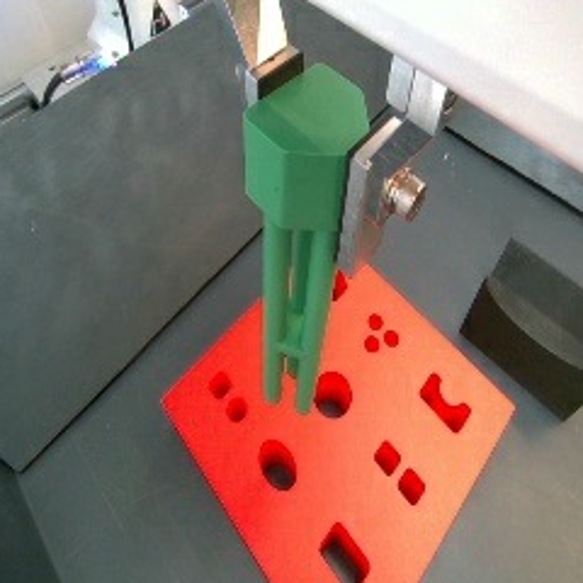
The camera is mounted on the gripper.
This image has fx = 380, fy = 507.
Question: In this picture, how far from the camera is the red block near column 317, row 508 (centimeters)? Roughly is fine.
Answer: About 30 centimeters.

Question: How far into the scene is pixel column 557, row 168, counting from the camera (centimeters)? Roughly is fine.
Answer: About 52 centimeters.

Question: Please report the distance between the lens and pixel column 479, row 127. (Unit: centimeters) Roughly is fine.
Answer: About 56 centimeters.

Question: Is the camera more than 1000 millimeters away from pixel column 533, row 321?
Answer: No.

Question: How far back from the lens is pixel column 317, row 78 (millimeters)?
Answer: About 144 millimeters.

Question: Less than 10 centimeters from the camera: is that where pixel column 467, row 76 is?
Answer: Yes.

